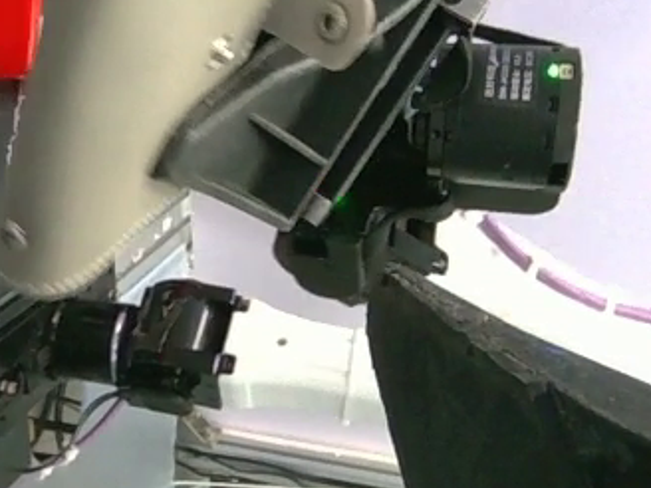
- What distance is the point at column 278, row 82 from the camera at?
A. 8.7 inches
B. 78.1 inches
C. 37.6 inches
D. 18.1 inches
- A. 8.7 inches
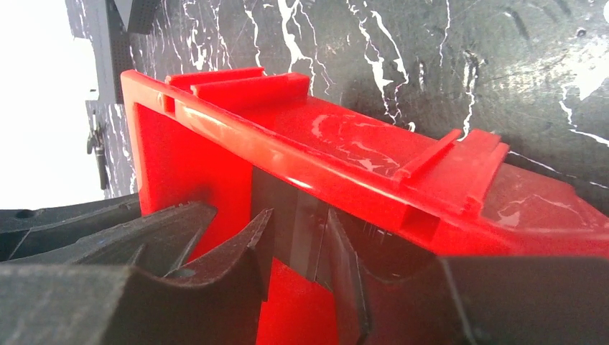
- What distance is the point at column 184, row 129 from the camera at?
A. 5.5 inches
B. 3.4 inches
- A. 5.5 inches
